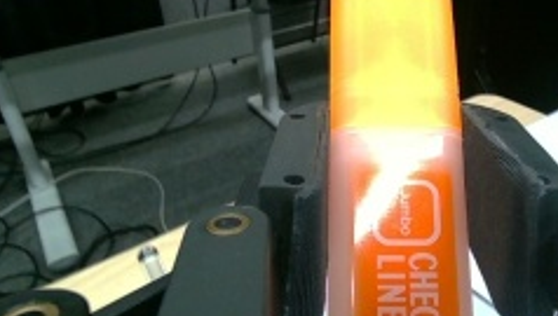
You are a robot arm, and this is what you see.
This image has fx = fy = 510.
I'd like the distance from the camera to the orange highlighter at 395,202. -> About 8.6 centimetres.
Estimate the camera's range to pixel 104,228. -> About 147.8 centimetres from the camera.
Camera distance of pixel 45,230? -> Somewhere near 143.8 centimetres.
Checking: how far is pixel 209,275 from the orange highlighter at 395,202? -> About 3.7 centimetres, straight-line.
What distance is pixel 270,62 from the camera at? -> Estimated at 178.0 centimetres.
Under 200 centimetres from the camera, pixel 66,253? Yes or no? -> Yes.
